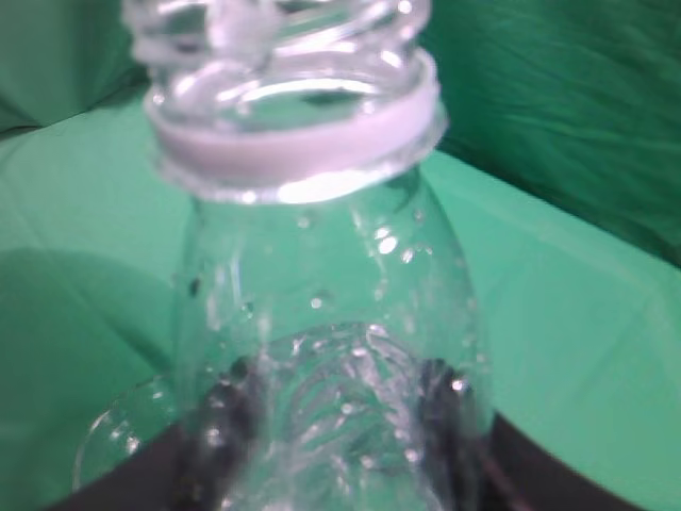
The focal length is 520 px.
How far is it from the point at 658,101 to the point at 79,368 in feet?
1.542

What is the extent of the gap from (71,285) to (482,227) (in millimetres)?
358

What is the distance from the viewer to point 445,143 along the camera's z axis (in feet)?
1.777

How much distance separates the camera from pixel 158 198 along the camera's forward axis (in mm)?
527

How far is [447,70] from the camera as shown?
48.9 cm

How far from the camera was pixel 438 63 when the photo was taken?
493 millimetres

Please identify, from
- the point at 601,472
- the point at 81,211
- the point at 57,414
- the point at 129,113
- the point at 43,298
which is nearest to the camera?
the point at 601,472

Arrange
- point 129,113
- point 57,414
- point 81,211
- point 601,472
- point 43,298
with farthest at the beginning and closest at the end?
point 129,113
point 81,211
point 43,298
point 57,414
point 601,472

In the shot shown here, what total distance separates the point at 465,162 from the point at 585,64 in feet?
0.507

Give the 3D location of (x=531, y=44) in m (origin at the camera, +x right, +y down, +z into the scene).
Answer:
(0.152, -0.155, 0.423)

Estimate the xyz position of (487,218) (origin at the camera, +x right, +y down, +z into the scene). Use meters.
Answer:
(0.129, -0.016, 0.464)

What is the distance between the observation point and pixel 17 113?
594 mm

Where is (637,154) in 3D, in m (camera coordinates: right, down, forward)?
(0.232, -0.064, 0.414)

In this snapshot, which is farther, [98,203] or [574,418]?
[98,203]

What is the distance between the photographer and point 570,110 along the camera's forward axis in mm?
428

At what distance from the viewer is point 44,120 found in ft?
2.010

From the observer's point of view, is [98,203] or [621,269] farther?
[98,203]

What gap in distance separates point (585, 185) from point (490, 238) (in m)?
0.099

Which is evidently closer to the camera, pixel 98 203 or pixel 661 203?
pixel 661 203

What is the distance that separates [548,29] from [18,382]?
1.583ft

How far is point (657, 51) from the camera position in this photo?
36.9cm

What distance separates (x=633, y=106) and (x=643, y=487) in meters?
0.264

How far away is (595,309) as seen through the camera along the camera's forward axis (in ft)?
1.276
